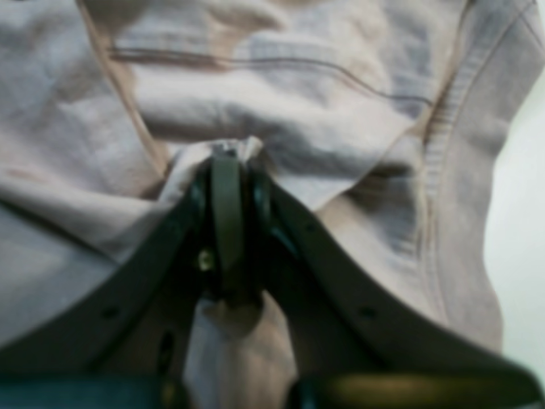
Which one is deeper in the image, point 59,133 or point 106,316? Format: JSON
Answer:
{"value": "point 59,133"}
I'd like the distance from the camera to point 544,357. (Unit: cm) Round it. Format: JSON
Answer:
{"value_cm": 12}
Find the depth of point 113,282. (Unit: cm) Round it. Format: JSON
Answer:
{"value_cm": 6}
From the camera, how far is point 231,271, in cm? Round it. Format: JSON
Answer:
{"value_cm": 9}
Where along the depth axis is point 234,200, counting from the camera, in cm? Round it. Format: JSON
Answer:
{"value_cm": 9}
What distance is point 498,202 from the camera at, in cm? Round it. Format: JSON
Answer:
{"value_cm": 13}
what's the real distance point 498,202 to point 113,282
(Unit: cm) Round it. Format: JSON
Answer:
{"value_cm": 13}
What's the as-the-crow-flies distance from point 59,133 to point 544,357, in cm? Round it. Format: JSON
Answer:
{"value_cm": 19}
